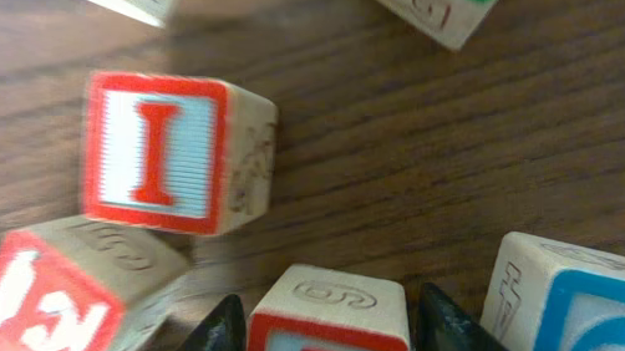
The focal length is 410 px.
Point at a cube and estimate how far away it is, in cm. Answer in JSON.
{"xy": [179, 130], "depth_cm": 7.6}
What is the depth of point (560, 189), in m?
0.094
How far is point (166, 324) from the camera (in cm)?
11.3
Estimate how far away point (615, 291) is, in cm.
6.5
